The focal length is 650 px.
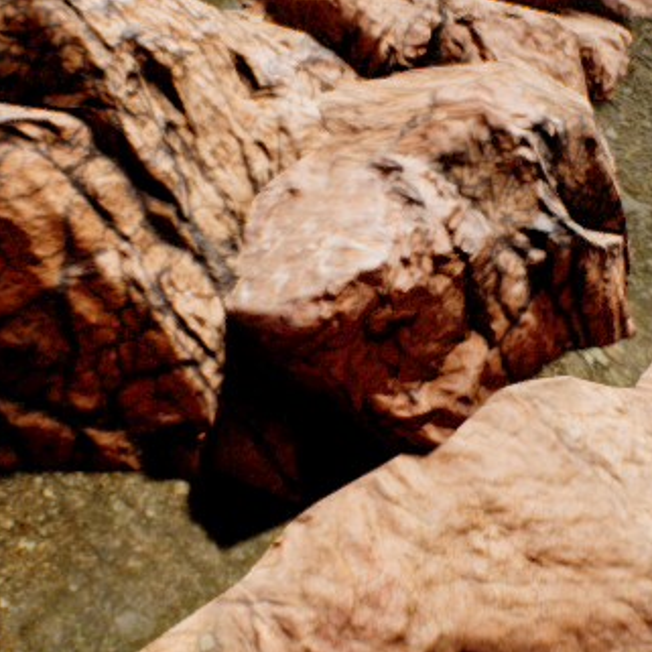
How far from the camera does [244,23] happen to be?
76.4 ft

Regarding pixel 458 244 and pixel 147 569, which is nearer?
pixel 147 569

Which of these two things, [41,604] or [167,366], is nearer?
[41,604]

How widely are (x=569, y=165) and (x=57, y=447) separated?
16805mm

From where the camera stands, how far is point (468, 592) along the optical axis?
15.4 meters

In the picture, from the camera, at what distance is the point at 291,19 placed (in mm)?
25445

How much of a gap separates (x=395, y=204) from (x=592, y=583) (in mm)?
10899

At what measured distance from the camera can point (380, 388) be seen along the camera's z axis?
17.4m

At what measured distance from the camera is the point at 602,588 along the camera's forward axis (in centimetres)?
1594

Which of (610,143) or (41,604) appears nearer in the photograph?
(41,604)

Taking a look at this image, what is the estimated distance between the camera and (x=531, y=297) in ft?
61.3

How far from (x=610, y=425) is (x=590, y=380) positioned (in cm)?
216

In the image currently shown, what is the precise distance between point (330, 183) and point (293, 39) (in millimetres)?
8424

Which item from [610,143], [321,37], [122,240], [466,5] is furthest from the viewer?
[610,143]

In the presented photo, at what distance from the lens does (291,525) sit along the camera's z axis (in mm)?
17113

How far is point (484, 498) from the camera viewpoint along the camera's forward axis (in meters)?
16.5

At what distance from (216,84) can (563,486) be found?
14.9 metres

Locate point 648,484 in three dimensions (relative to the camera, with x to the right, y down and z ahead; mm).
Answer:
(9054, 4411, 17561)

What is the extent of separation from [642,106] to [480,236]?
2091cm

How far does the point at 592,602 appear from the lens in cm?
1577

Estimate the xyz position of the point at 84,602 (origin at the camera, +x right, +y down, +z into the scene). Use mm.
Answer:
(-4749, 5514, 15086)

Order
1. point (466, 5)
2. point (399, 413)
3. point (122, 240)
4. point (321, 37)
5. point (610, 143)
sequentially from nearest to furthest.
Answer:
point (122, 240) → point (399, 413) → point (321, 37) → point (466, 5) → point (610, 143)

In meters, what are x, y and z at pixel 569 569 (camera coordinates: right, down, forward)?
(6.04, 5.92, 15.95)
